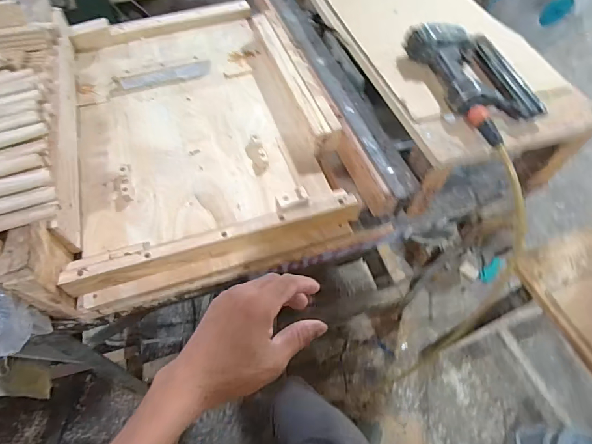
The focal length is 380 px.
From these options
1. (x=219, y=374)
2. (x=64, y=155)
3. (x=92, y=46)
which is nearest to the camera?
(x=219, y=374)

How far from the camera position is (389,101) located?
2.353 ft

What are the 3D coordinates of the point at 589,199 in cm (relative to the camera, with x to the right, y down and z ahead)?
(132.7, -11.9, 188.8)

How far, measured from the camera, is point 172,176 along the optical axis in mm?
758

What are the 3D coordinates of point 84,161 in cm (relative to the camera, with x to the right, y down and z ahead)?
(-46.4, -13.3, 76.5)

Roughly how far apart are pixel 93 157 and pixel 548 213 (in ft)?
6.29

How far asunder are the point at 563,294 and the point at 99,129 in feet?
3.35

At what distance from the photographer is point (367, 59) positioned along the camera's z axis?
30.20 inches

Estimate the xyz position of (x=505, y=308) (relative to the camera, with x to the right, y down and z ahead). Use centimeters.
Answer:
(48.7, 19.8, 98.0)

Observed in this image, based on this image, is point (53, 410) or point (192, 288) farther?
point (53, 410)

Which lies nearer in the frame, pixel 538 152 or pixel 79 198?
pixel 79 198

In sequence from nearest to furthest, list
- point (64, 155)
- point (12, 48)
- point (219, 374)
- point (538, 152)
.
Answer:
point (219, 374) → point (12, 48) → point (64, 155) → point (538, 152)

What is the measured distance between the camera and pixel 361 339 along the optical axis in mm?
1509

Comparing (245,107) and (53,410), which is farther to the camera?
(53,410)

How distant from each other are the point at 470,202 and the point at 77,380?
1.38m

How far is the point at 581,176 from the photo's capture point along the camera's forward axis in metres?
1.94

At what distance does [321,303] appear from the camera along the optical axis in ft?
5.02

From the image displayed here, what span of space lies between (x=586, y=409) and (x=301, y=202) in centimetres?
138.6

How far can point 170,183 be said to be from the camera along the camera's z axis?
0.75 metres

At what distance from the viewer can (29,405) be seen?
4.173 feet

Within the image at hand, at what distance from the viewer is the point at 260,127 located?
846 mm

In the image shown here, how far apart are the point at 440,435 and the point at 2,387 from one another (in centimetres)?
129.9

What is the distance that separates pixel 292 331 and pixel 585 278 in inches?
28.09
